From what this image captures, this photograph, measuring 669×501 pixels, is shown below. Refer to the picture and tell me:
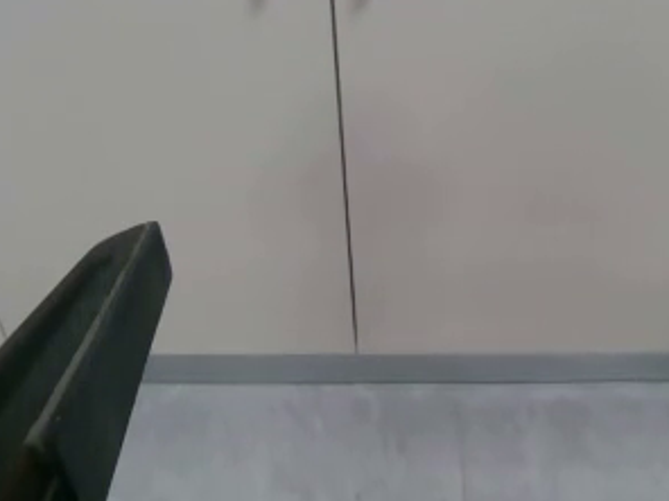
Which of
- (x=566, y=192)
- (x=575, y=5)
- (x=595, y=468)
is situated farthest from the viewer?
(x=595, y=468)

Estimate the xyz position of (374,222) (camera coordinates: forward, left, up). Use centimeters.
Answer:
(74.4, -4.1, 2.8)

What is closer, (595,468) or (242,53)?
(242,53)

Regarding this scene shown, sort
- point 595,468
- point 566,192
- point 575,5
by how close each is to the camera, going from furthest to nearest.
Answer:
point 595,468, point 566,192, point 575,5

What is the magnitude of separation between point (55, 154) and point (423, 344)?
438 mm

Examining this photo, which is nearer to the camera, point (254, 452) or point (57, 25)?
point (57, 25)

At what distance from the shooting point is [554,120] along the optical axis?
656mm

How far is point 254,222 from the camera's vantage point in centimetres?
75.3

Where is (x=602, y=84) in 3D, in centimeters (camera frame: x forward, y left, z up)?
(63.0, -23.3, 14.4)

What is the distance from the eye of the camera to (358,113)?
2.180ft

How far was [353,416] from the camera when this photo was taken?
94.6 cm

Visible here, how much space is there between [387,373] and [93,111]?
1.607 ft

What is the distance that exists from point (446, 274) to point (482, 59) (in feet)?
0.804

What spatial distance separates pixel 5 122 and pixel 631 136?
1.864ft

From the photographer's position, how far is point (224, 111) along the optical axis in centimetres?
67.1

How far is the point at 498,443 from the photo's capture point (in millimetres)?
904

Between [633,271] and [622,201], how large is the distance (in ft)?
0.320

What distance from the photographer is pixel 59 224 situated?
766mm

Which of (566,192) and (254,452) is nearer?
(566,192)

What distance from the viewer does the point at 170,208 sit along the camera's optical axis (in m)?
0.746

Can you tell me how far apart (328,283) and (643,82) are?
0.371 m

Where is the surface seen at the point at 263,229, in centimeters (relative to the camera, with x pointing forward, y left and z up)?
(75.6, 7.1, 2.1)

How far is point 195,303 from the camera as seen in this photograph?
83.1 cm
